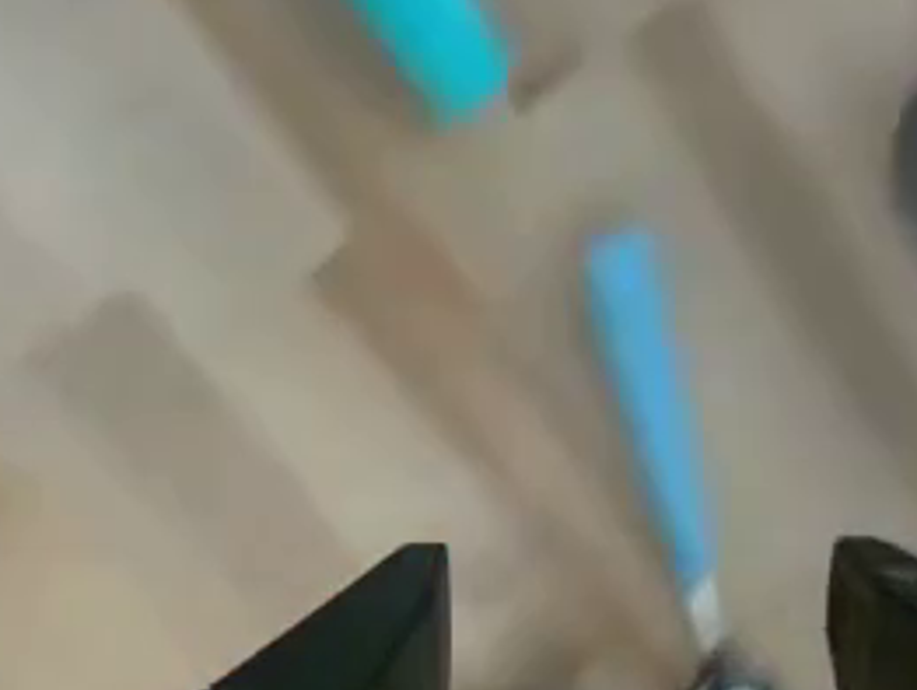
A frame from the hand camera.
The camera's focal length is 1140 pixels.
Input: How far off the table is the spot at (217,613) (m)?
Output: 0.000
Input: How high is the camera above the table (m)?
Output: 0.248
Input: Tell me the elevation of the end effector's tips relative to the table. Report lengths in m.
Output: 0.152
